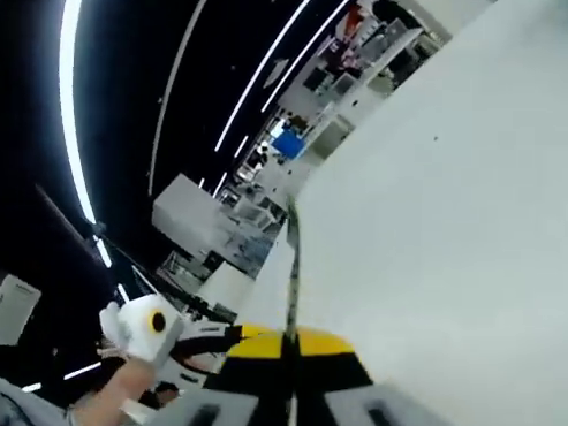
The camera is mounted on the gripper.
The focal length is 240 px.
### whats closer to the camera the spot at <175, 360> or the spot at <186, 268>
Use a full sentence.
Between the spot at <175, 360> and the spot at <186, 268>, the lens is nearest to the spot at <175, 360>.

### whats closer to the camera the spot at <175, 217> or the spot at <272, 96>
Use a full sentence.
Between the spot at <175, 217> and the spot at <272, 96>, the lens is nearest to the spot at <175, 217>.

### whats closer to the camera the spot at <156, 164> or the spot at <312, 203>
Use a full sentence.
Between the spot at <156, 164> and the spot at <312, 203>, the lens is nearest to the spot at <312, 203>.

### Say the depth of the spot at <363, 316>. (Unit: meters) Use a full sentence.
Along the camera's viewing axis, the spot at <363, 316> is 0.26 meters out.

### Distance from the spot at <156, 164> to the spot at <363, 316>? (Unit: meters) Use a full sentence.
The Euclidean distance from the spot at <363, 316> to the spot at <156, 164> measures 4.49 meters.

